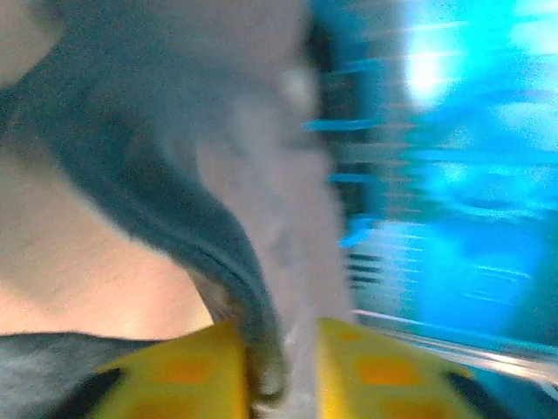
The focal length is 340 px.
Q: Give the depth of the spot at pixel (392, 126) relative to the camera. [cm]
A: 57.0 cm
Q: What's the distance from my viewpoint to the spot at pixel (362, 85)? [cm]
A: 54.1 cm
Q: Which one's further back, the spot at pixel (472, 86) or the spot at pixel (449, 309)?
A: the spot at pixel (449, 309)
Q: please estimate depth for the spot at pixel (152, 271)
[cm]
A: 51.6 cm
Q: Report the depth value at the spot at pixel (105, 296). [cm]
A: 43.8 cm
